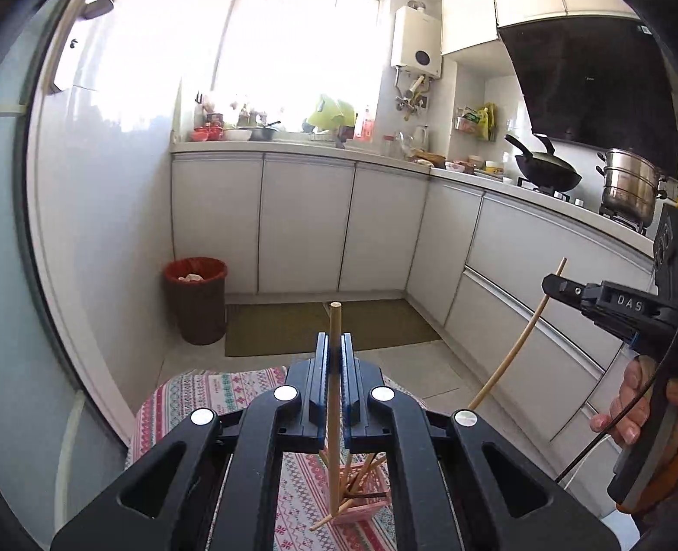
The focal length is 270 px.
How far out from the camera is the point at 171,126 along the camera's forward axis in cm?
79.5

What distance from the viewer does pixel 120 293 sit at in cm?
53.1

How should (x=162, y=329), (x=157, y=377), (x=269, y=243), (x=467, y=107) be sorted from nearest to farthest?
(x=157, y=377) → (x=162, y=329) → (x=269, y=243) → (x=467, y=107)

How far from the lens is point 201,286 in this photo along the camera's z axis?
86.5 cm

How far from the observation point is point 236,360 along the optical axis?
0.944m

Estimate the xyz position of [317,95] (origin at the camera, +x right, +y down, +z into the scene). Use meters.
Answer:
(-0.113, -0.981, 1.208)

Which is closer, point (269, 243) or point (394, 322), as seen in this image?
point (269, 243)

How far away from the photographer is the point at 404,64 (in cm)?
128.5

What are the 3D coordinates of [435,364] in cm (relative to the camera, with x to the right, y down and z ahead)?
(42.1, 38.9, 106.9)

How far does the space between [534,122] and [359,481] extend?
1.634 meters

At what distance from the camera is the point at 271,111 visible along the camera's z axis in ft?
4.664

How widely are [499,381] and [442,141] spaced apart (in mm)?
1439

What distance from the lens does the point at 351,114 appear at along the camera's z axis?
131.3 cm

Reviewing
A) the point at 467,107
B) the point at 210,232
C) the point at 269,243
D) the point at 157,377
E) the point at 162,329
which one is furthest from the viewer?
the point at 467,107

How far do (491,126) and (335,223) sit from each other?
1.215 m

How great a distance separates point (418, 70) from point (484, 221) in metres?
1.232

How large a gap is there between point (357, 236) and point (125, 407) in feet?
3.782

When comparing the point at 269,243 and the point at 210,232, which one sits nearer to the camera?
the point at 210,232

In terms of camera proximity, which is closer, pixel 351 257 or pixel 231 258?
pixel 231 258

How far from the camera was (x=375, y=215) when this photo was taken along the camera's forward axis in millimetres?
1260

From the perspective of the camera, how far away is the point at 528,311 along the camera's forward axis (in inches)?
28.87

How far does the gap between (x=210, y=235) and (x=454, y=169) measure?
127.6 cm

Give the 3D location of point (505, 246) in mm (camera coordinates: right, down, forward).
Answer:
(609, -105, 836)
